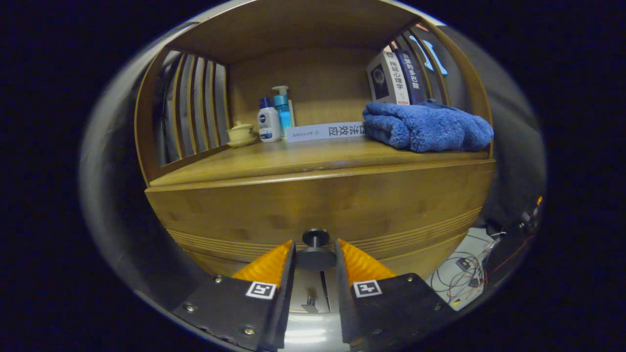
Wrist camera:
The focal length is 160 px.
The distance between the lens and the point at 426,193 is 13 centimeters.
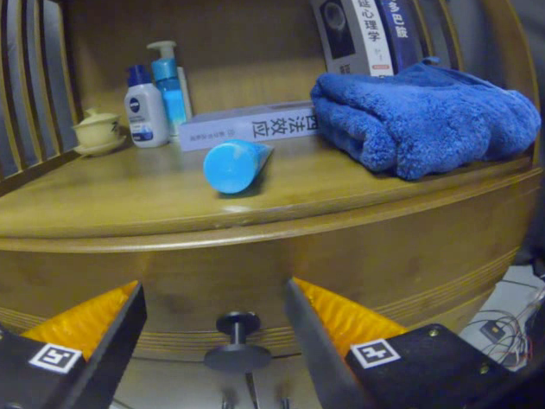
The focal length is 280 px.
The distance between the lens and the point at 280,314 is 16 centimeters.
